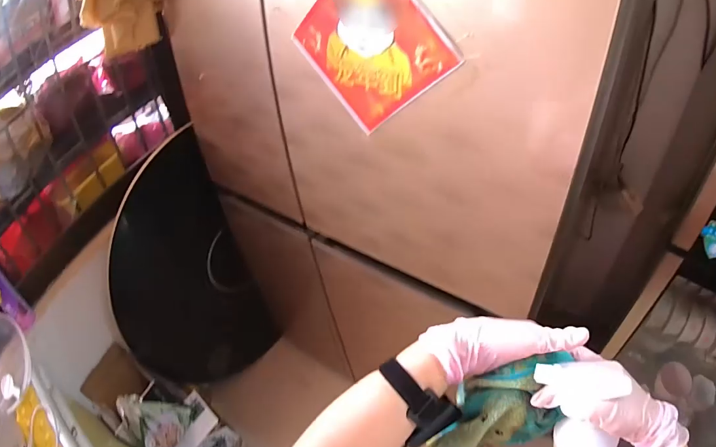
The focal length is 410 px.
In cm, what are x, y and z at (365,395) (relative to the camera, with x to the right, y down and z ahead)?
(0.2, 15.7, 35.0)

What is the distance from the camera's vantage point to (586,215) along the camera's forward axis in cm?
104.7

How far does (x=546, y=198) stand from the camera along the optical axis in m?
0.504

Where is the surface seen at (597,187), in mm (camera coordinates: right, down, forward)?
(656, -123, 984)

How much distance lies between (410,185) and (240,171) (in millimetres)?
498

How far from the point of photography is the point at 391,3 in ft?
1.453

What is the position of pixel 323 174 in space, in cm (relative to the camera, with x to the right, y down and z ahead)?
(-6.5, -8.9, 73.0)

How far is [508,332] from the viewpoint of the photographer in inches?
13.69

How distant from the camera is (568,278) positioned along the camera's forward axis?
1274mm

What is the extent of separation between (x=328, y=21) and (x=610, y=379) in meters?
0.558

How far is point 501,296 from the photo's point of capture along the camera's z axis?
0.628 m

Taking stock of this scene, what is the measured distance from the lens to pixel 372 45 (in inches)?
19.60

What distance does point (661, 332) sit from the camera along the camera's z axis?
73.3 cm

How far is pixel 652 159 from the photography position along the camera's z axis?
0.836m

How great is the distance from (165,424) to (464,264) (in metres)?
0.954
